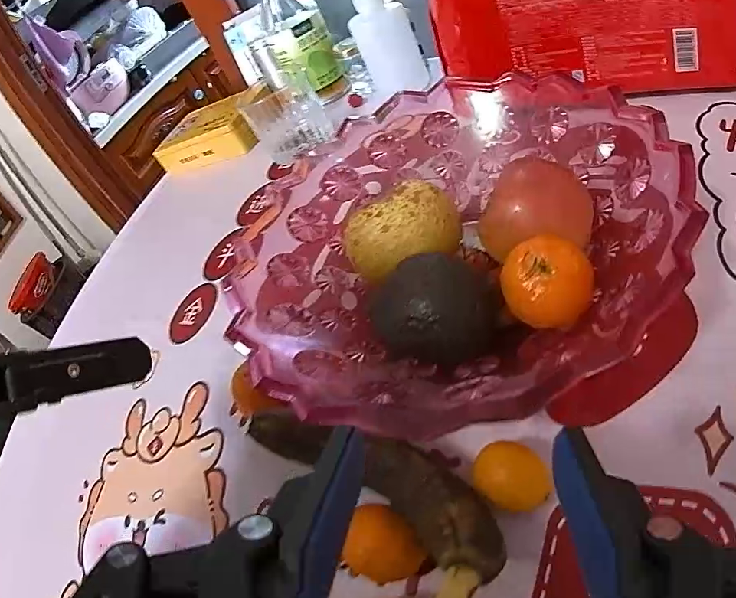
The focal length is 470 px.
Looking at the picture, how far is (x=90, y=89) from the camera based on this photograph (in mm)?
1169

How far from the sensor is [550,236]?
20.5 cm

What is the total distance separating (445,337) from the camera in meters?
0.211

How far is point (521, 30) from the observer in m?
0.319

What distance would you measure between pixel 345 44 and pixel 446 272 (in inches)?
16.66

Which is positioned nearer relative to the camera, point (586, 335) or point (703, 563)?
point (703, 563)

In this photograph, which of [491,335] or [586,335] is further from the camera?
[491,335]

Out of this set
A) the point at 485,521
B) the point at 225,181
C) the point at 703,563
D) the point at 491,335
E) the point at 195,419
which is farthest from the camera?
the point at 225,181

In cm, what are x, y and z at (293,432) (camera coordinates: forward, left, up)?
(21.1, 3.6, -6.1)

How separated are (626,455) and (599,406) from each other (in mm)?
29

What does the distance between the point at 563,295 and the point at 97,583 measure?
0.198 metres

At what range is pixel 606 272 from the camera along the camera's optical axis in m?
0.220

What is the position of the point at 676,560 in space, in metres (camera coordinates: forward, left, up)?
(0.055, -0.048, -0.043)

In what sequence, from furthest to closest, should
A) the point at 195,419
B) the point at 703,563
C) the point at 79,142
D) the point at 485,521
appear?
the point at 79,142 → the point at 195,419 → the point at 485,521 → the point at 703,563

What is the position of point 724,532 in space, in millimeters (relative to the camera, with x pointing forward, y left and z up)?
(142, -151, -104)

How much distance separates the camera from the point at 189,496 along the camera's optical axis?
28.4 centimetres

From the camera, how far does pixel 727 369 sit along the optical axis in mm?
183

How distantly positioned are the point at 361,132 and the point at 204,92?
1.463 m

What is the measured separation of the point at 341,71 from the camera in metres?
0.539

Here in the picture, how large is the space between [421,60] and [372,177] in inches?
8.54

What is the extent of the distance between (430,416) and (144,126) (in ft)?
4.956

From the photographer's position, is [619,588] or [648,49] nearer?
[619,588]

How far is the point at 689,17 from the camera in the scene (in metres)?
0.262
